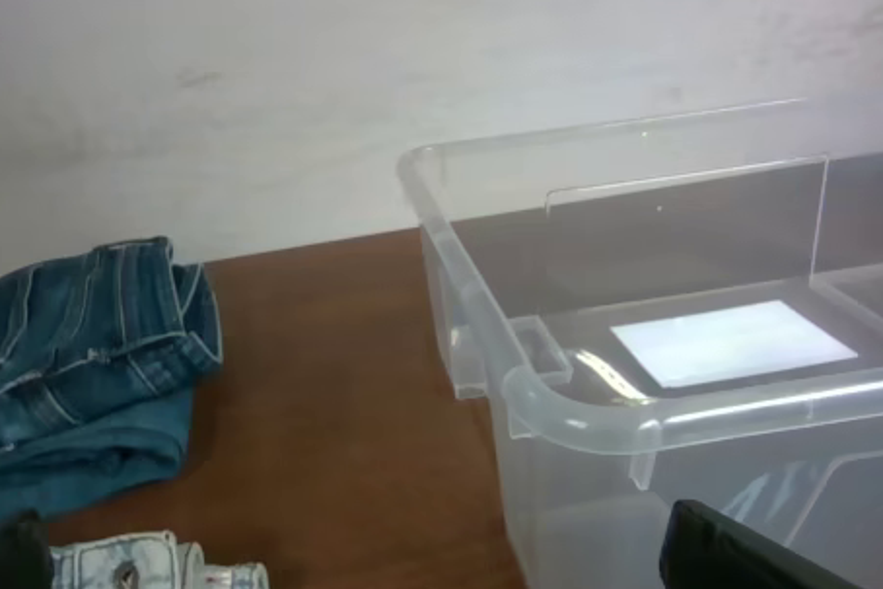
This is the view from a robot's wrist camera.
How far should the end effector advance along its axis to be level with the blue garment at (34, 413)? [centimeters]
Approximately 21.2 cm
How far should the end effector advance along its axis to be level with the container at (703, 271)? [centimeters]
Approximately 34.6 cm
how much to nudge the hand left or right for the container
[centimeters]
24.3 cm to the right
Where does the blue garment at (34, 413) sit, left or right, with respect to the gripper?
Left
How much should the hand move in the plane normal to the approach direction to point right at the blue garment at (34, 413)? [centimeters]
17.8 cm to the left and 12.6 cm down
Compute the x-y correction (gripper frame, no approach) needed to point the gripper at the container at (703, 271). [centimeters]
24.3 cm to the right and 9.7 cm down
